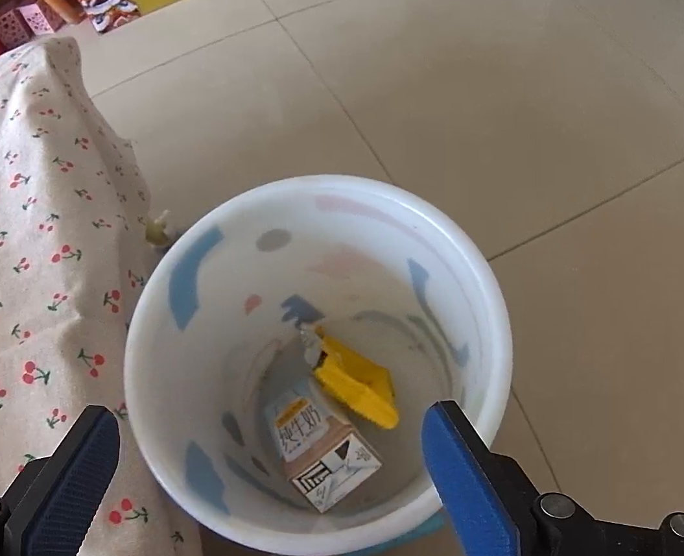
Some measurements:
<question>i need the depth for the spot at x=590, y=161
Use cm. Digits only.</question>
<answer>64.2</answer>
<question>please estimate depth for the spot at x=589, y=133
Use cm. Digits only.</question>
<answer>66.5</answer>
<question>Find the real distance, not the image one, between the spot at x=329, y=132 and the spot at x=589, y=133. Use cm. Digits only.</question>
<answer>43.2</answer>
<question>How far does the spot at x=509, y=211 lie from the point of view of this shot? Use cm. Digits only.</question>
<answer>60.6</answer>
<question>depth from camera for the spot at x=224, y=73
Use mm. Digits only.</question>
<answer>744</answer>
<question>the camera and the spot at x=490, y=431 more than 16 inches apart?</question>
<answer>No</answer>
